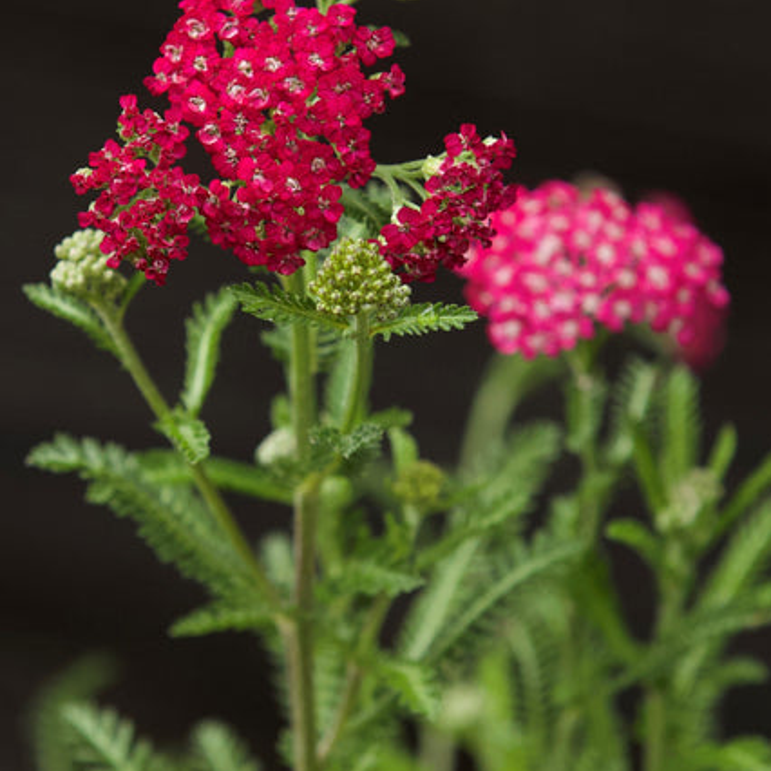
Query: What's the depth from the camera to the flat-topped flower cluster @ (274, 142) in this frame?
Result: 35.4 cm
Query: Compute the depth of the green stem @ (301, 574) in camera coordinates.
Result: 39.7 cm
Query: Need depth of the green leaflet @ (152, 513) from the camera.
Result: 40.4 cm
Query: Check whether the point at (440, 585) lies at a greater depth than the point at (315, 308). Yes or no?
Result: yes
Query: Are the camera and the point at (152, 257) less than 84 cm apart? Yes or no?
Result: yes
